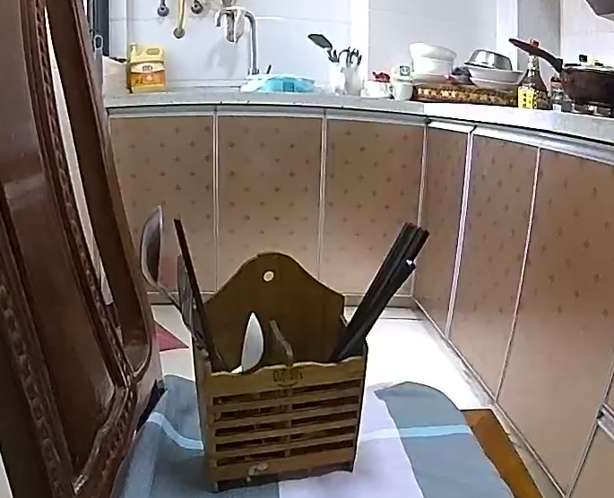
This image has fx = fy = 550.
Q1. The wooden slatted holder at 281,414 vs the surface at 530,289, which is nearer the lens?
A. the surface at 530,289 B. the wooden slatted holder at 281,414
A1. B.

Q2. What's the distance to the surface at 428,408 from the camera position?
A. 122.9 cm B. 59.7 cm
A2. B.

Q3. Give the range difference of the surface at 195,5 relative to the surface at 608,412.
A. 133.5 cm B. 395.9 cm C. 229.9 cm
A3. A.

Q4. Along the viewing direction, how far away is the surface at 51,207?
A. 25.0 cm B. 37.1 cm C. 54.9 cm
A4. B.

